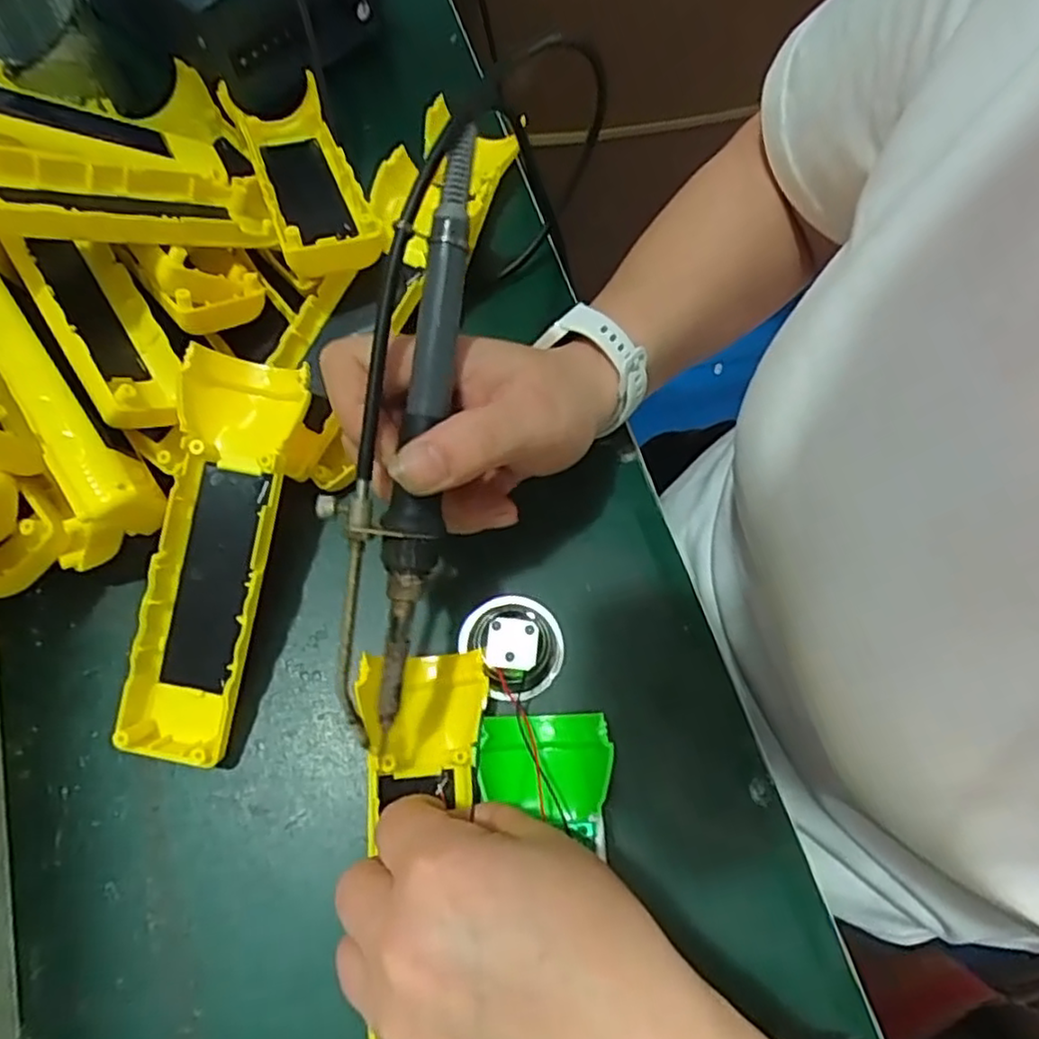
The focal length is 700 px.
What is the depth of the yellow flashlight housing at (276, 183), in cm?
34.3
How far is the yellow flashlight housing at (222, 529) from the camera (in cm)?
28.7
